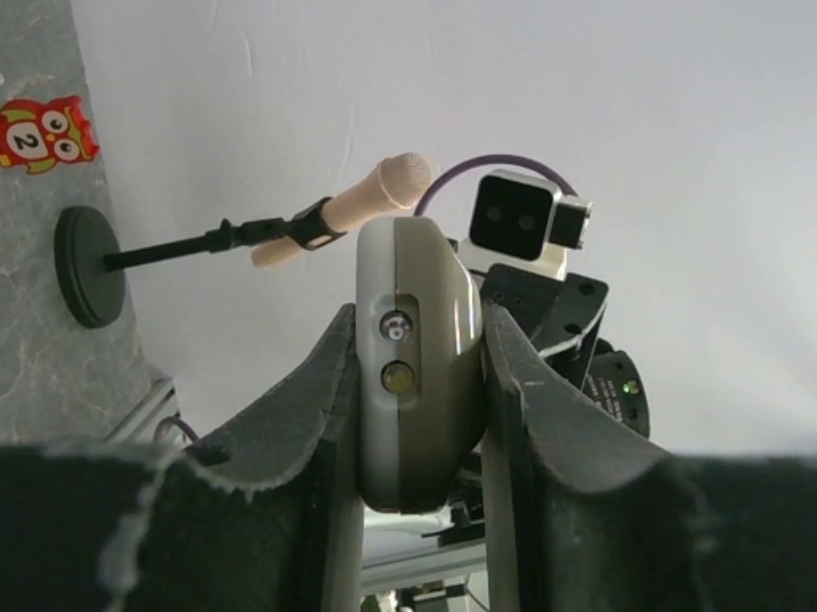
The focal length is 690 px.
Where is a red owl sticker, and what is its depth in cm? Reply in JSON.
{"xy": [39, 134], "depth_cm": 51.2}
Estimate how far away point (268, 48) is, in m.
0.81
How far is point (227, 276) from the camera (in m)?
0.82
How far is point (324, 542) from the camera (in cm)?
7.4
